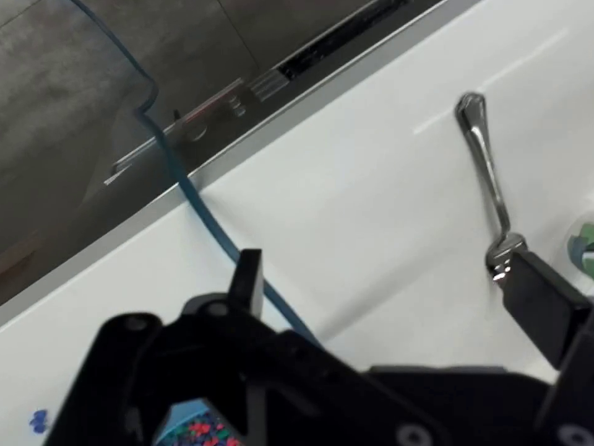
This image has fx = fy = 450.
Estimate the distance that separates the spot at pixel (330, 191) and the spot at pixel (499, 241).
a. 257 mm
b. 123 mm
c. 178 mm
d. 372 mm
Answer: c. 178 mm
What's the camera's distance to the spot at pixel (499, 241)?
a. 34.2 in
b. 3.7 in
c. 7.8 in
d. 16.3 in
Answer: d. 16.3 in
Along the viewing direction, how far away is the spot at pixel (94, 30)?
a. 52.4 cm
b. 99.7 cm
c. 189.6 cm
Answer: b. 99.7 cm
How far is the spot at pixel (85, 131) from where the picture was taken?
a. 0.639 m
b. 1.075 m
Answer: b. 1.075 m
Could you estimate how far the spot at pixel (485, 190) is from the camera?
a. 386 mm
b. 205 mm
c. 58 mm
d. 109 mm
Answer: a. 386 mm
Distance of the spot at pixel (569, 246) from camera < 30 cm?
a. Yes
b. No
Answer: b. No
